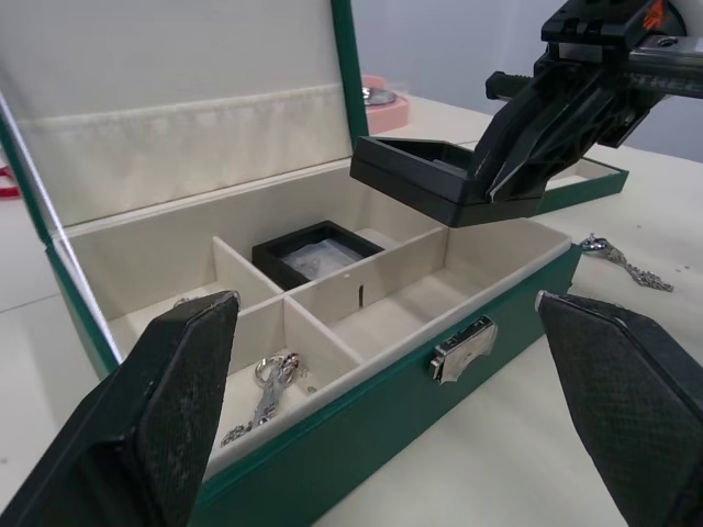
Q: Is the camera more than 10 centimeters away from pixel 118,216? Yes or no?
A: Yes
Q: Pixel 276,231 is how far from the camera? A rough figure will do.
A: 30 centimeters
Q: Pixel 211,376 is how far from the camera? A rough figure will do.
A: 8 centimeters
Q: From where this photo was taken, how far away is pixel 700,334? A rough figure will do.
A: 26 centimeters
Q: Please tell me the depth of pixel 297,58 as seen from the camera. A rough figure will do.
A: 31 centimeters
Q: Is pixel 366,224 more in the foreground than pixel 177,77? Yes or no?
A: No
